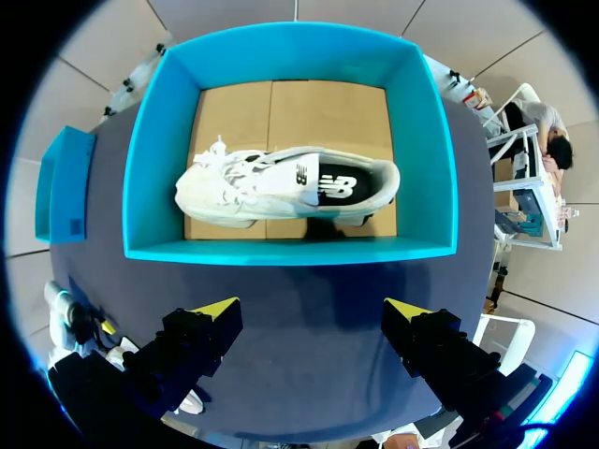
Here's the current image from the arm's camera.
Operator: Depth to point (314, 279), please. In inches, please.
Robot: 12 inches
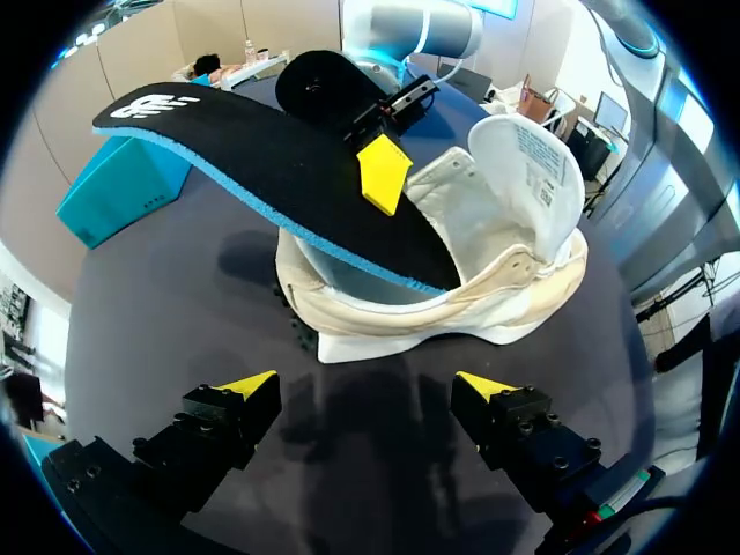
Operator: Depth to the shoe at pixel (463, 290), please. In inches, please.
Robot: 4 inches
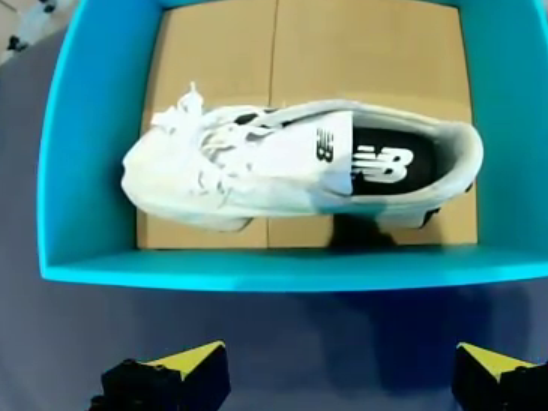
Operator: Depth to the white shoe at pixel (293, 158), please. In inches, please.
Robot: 8 inches
